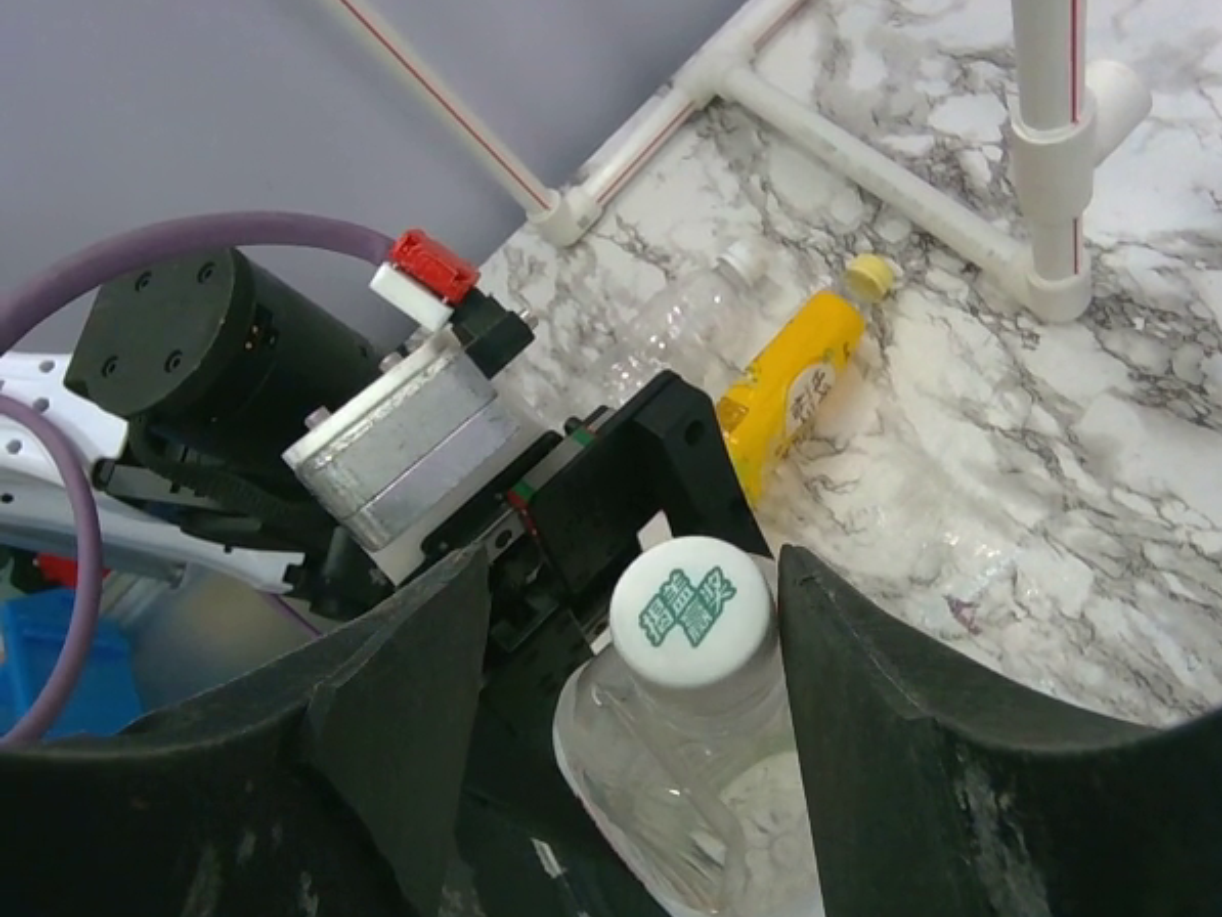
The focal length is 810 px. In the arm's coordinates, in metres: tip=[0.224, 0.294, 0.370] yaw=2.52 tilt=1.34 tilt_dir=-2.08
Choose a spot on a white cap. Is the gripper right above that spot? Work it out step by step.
White cap: pixel (692, 633)
Spot straight below the gripper: (629, 565)
Offset right in the picture ≈ 0.013 m
Offset up in the picture ≈ -0.014 m
Picture right, in the arm's axes = (cos(yaw), sin(yaw)) = (cos(2.52), sin(2.52)) = (-0.813, 0.582)
Picture up, in the arm's axes = (-sin(yaw), cos(yaw)) = (-0.582, -0.813)
Move = offset right * picture right + offset up * picture up = 0.013 * (-0.813, 0.582) + (-0.014) * (-0.582, -0.813) = (-0.002, 0.019) m
Target = tip + move = (0.224, 0.294) + (-0.002, 0.019) = (0.222, 0.313) m
Length of the move = sqrt((-0.002)^2 + 0.019^2) = 0.019 m
Lined up (within 0.02 m)? 0.019 < 0.02, so yes
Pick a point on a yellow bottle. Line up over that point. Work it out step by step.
Yellow bottle: pixel (766, 408)
Spot straight below the gripper: (629, 565)
Offset right in the picture ≈ -0.060 m (as if seen from straight overhead; perspective puts the point's pixel right of the landing spot)
Offset up in the picture ≈ 0.189 m
Picture right, in the arm's axes = (cos(yaw), sin(yaw)) = (cos(2.52), sin(2.52)) = (-0.813, 0.582)
Picture up, in the arm's axes = (-sin(yaw), cos(yaw)) = (-0.582, -0.813)
Move = offset right * picture right + offset up * picture up = -0.060 * (-0.813, 0.582) + 0.189 * (-0.582, -0.813) = (-0.061, -0.189) m
Target = tip + move = (0.224, 0.294) + (-0.061, -0.189) = (0.163, 0.105) m
Length of the move = sqrt((-0.061)^2 + (-0.189)^2) = 0.199 m
Lined up already (within 0.02 m)? 0.199 >= 0.02, so no
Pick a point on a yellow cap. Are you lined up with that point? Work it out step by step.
Yellow cap: pixel (870, 279)
Spot straight below the gripper: (629, 565)
Offset right in the picture ≈ 0.006 m
Offset up in the picture ≈ 0.286 m
Picture right, in the arm's axes = (cos(yaw), sin(yaw)) = (cos(2.52), sin(2.52)) = (-0.813, 0.582)
Picture up, in the arm's axes = (-sin(yaw), cos(yaw)) = (-0.582, -0.813)
Move = offset right * picture right + offset up * picture up = 0.006 * (-0.813, 0.582) + 0.286 * (-0.582, -0.813) = (-0.171, -0.229) m
Target = tip + move = (0.224, 0.294) + (-0.171, -0.229) = (0.053, 0.065) m
Length of the move = sqrt((-0.171)^2 + (-0.229)^2) = 0.286 m
Lined up (within 0.02 m)? 0.286 >= 0.02, so no
